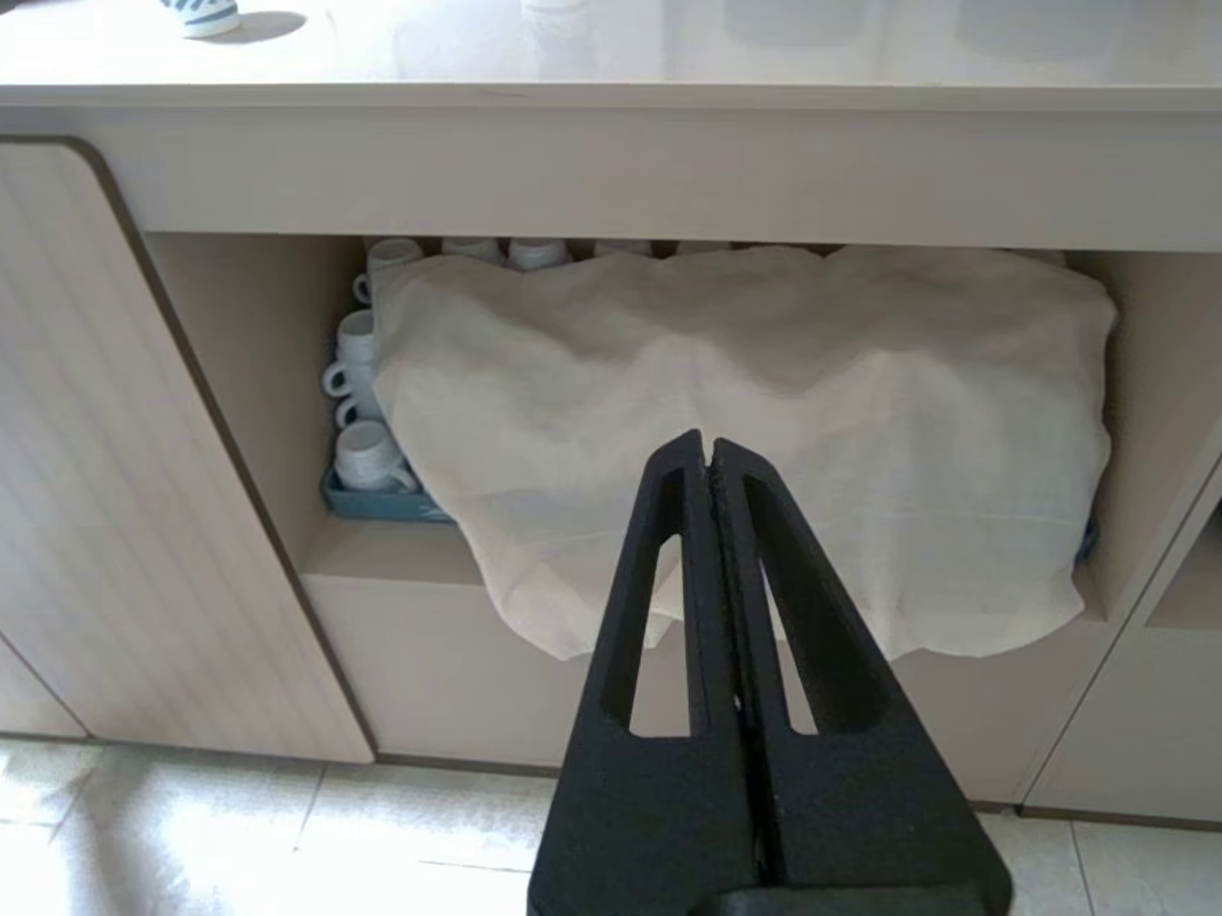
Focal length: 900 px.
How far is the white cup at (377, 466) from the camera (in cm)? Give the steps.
Real size ≈ 7.0 cm
Edge pixels: (377, 423), (377, 490)
Apparent size = 490 - 423 = 67 px
Distance from the camera = focal length × real size / apparent size = 900 × 7.0 / 67 = 94.0 cm
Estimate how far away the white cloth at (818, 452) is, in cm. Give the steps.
Real size ≈ 65.9 cm
Edge pixels: (406, 452), (1106, 452)
Apparent size = 1106 - 406 = 700 px
Distance from the camera = focal length × real size / apparent size = 900 × 65.9 / 700 = 84.7 cm
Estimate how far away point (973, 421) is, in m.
0.81
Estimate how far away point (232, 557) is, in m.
0.88
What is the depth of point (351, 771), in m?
1.19
